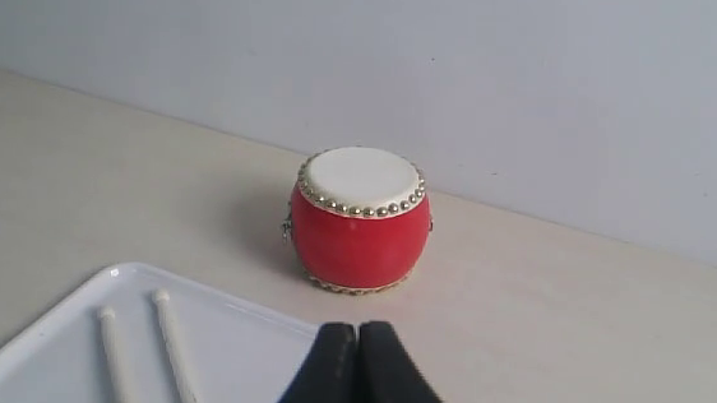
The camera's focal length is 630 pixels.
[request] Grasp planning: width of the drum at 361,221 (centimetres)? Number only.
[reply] 13.3
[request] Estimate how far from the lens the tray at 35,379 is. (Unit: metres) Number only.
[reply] 0.487
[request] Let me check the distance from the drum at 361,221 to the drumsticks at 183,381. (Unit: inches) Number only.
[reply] 7.5
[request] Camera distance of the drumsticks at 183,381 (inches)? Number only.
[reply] 19.2
